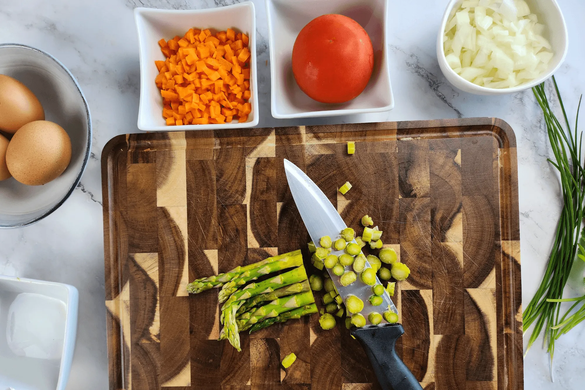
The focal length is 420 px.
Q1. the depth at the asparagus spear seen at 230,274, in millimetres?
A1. 348

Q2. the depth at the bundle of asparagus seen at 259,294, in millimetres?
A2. 350

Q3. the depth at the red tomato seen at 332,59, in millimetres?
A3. 319

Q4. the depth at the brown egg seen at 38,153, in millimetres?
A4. 322

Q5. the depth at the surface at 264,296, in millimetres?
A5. 349

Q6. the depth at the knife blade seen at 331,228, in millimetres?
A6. 341

